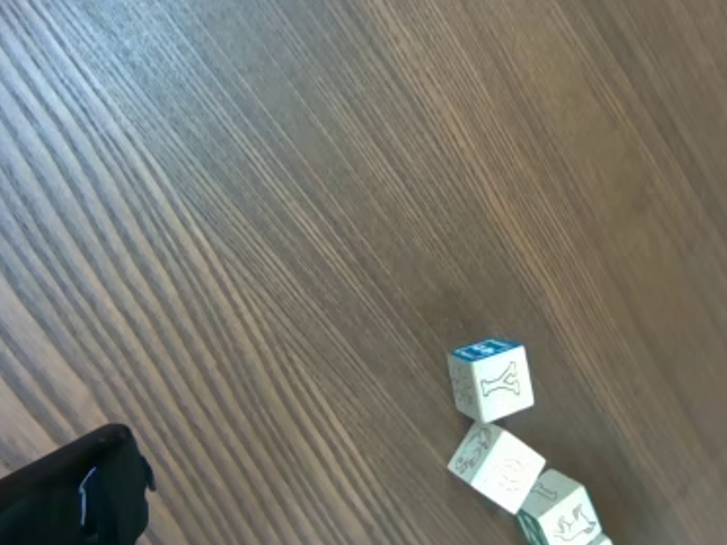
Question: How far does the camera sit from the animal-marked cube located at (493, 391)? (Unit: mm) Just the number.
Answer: 298

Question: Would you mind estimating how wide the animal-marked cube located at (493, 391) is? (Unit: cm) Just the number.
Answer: 3.7

